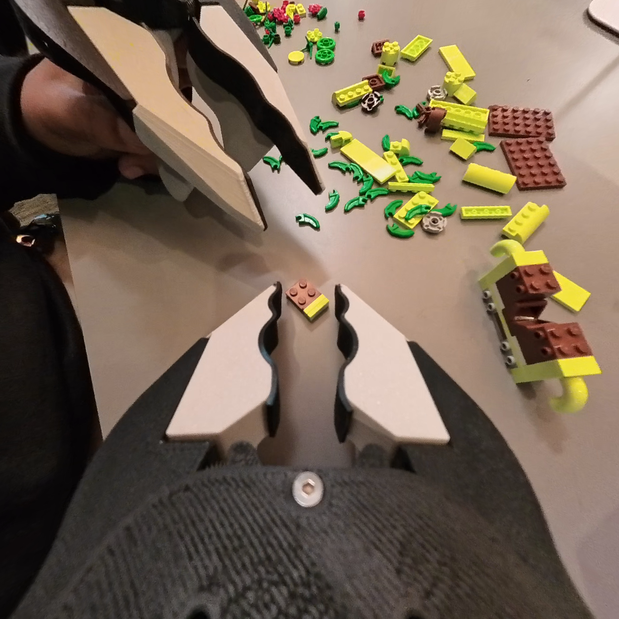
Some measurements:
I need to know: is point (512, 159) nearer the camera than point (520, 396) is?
No
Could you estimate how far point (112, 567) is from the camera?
1.6 inches
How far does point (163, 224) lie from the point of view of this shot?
7.7 inches
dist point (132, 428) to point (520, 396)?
7.1 inches
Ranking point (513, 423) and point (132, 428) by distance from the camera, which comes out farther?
Point (513, 423)
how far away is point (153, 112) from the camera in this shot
4.0 inches
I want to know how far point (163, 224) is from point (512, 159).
10.6 inches
